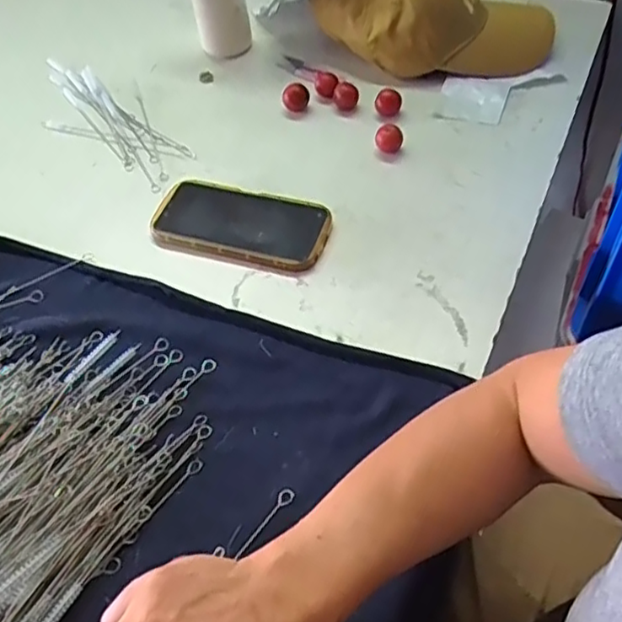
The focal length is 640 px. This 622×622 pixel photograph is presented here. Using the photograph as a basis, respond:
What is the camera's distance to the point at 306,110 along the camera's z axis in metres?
0.713

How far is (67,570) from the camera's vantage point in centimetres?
42.8

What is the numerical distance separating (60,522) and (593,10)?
30.89 inches

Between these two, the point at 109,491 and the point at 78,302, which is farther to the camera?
the point at 78,302

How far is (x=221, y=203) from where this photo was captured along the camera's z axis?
62.7cm

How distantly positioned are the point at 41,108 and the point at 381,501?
63.1 cm

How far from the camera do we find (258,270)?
1.928ft

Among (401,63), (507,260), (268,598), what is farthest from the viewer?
(401,63)

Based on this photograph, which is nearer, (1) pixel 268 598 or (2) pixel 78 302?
(1) pixel 268 598

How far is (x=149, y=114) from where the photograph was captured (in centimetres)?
72.5

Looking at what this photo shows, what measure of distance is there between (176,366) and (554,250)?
2.334ft

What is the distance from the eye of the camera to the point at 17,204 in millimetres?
652

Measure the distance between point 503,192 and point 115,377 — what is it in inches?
15.62

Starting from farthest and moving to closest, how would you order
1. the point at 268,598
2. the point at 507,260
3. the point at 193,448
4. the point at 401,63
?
the point at 401,63 → the point at 507,260 → the point at 193,448 → the point at 268,598

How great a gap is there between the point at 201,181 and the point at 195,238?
76 millimetres

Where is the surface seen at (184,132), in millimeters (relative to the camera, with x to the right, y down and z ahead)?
(-138, -195, 702)

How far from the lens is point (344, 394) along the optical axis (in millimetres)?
504

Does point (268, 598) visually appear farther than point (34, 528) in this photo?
No

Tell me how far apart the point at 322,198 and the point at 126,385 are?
0.259 meters

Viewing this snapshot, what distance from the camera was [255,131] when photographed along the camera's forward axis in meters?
0.697

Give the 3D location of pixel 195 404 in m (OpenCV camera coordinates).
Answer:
(-0.092, 0.074, 0.512)

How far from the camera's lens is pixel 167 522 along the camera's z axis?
17.96 inches

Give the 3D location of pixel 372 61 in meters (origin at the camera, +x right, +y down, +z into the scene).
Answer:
(0.070, -0.284, 0.729)
